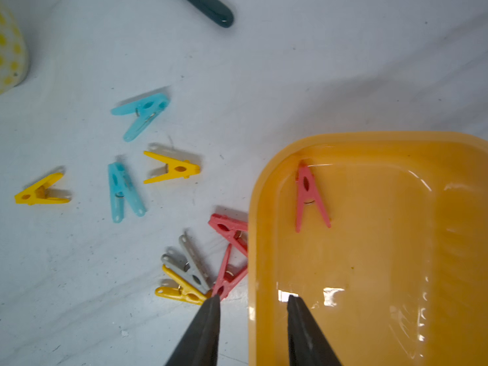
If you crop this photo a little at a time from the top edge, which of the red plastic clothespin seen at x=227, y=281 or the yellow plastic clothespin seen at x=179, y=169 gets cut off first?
The yellow plastic clothespin
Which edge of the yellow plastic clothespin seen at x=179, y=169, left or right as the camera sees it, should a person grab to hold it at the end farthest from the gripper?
Left
